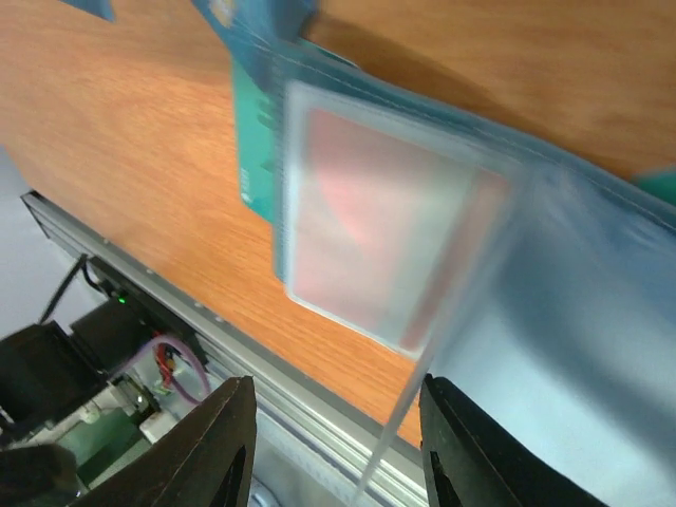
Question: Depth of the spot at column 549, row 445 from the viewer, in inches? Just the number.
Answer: 5.2

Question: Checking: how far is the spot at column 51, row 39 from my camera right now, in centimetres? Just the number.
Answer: 23.2

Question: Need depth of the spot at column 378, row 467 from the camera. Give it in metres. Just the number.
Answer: 0.269

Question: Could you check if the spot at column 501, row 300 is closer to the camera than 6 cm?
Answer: no

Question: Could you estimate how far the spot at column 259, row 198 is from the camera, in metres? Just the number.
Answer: 0.181

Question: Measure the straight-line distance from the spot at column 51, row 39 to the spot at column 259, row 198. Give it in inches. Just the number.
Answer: 6.6

